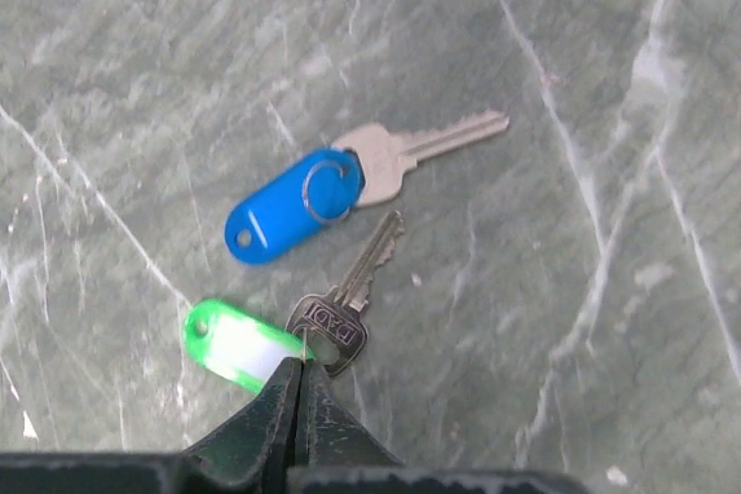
[request] In photo terms, if a rope tied to the green plastic key tag located at (230,343) is pulled rightwards, does the green plastic key tag located at (230,343) move toward the centre or away from the centre?
[reply] toward the centre
[request] If I poke the green plastic key tag located at (230,343) on its left side, will it slide toward the centre of the photo?
[reply] yes
